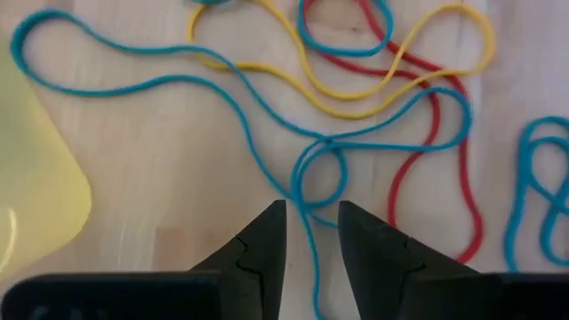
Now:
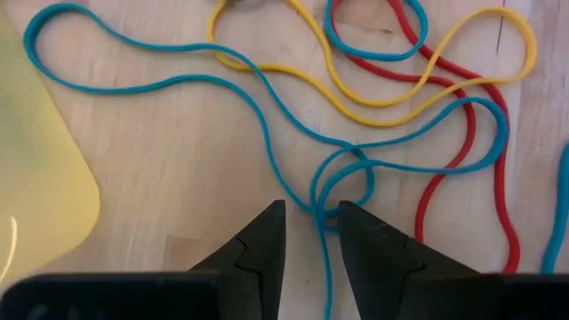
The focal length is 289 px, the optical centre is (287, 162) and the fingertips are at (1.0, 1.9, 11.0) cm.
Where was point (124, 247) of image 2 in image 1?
[116, 239]
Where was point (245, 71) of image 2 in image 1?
[225, 70]
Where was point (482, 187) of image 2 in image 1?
[448, 170]
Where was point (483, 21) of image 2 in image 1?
[444, 19]
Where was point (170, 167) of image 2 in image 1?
[157, 163]
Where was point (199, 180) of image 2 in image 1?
[185, 174]
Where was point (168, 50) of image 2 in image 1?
[150, 52]
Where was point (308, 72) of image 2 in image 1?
[284, 70]
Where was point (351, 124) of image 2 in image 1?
[325, 117]
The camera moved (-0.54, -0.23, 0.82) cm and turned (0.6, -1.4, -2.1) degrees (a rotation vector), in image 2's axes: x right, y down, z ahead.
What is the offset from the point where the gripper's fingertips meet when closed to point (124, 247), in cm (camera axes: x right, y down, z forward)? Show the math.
Same point in image 1: (116, 239)
Lens distortion: small
Without the rotation = (116, 239) rotated by (-0.6, 1.4, 2.1) degrees = (122, 235)
Shift in y = 235 − 247 = -12 px
Pixels from centre = 235 − 162 = 73 px
Depth = (focal length × move down − pixels from centre × move ahead) / shift = (289 × (-0.23) − 73 × 0.82) / (-12) = (-66.47 − 59.86) / (-12) = -126.33 / (-12) = 10.5 cm
Right of the camera = (x − centre x) × depth / focal length = (124 − 287) × 10.5 / 289 = -5.9 cm
Down from the camera = (y − centre y) × depth / focal length = (247 − 162) × 10.5 / 289 = 3.1 cm
Offset = (right, down, depth) − fingertips = (-5.9, 3.1, 10.5) − (1.0, 1.9, 11.0) = (-6.9, 1.2, -0.5) cm
Between the fingers? no
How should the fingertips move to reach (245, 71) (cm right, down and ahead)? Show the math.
Same point in image 1: (225, 70)
Lens distortion: small
Without the rotation = (225, 70) rotated by (-0.6, 1.4, 2.1) degrees = (236, 72)
Shift in x = 236 − 245 = -9 px, too small to triangulate
Depth by eye ≈ 11.2 cm
Right of the camera = (x − centre x) × depth / focal length = (245 − 287) × 11.2 / 289 = -1.6 cm
Down from the camera = (y − centre y) × depth / focal length = (71 − 162) × 11.2 / 289 = -3.5 cm
Offset = (right, down, depth) − fingertips = (-1.6, -3.5, 11.2) − (1.0, 1.9, 11.0) = (-2.6, -5.4, 0.2) cm
Between the fingers? no
